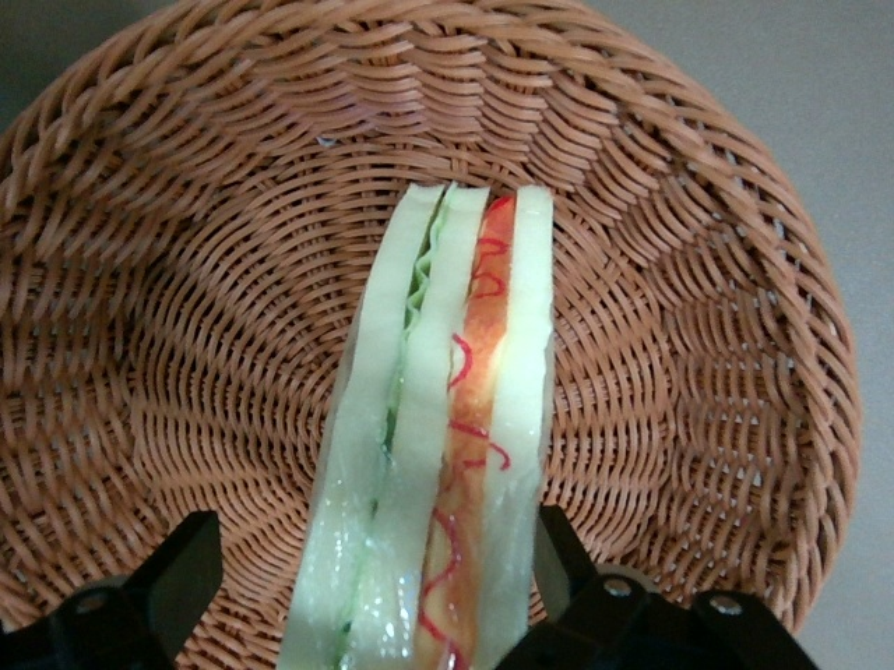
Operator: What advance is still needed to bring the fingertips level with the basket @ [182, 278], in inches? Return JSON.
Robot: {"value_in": 2.1}
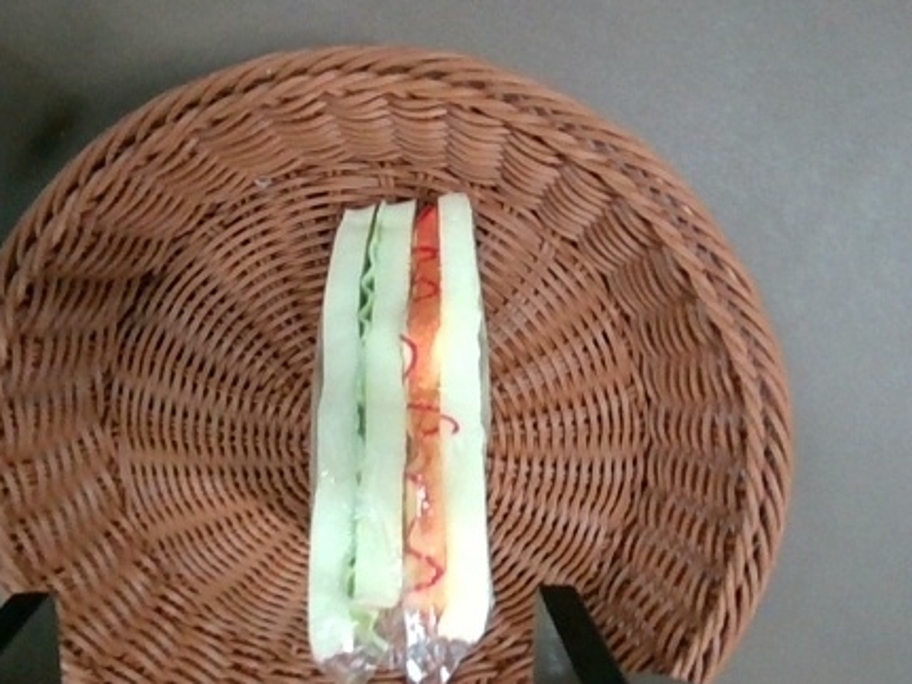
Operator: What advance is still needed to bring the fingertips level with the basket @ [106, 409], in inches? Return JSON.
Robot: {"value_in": 6.9}
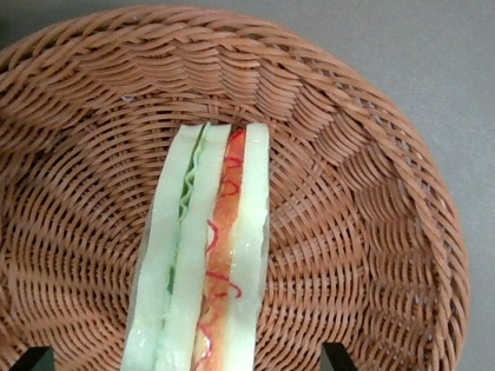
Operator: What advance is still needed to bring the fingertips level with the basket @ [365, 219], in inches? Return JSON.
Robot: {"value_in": 3.8}
